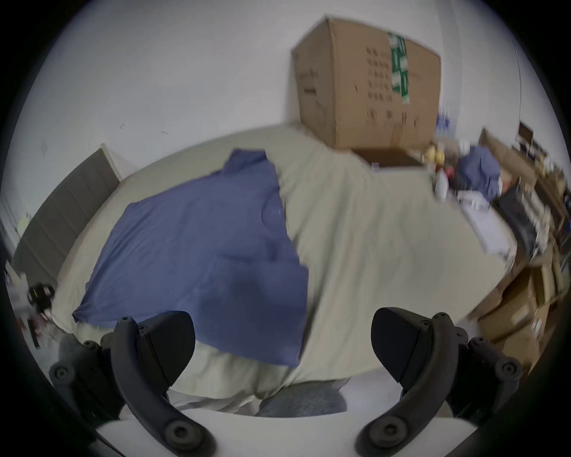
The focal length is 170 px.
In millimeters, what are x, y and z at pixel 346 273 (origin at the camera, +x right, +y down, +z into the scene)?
(96, 71, 249)

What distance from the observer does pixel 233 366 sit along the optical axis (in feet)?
0.558

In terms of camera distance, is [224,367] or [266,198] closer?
[224,367]

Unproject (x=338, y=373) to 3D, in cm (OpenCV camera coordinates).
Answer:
(6.7, 18.4, 15.6)

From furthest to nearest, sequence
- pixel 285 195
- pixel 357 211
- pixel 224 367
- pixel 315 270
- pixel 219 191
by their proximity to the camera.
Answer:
pixel 219 191 > pixel 285 195 > pixel 357 211 > pixel 315 270 > pixel 224 367

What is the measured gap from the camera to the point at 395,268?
24.3 centimetres

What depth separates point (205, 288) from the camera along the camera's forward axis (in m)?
0.248

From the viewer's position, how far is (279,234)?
31.4 cm

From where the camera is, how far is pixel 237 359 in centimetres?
17.8

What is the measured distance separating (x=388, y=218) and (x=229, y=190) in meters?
0.390

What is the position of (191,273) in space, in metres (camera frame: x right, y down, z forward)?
(-0.170, 0.080, 0.269)

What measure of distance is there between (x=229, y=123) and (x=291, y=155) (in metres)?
0.671

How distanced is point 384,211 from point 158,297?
485mm

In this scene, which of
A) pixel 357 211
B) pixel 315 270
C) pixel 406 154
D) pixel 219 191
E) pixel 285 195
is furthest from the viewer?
pixel 406 154

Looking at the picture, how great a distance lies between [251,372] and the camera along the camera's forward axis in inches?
6.52

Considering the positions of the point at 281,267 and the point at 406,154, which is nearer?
the point at 281,267

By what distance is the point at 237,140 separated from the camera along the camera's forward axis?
771 mm

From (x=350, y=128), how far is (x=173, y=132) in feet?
3.482

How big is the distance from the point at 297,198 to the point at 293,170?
139 mm

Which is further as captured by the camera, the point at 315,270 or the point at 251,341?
the point at 315,270

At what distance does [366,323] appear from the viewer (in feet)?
0.647

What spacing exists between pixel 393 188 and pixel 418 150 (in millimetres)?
458

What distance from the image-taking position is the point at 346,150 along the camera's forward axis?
0.557 m
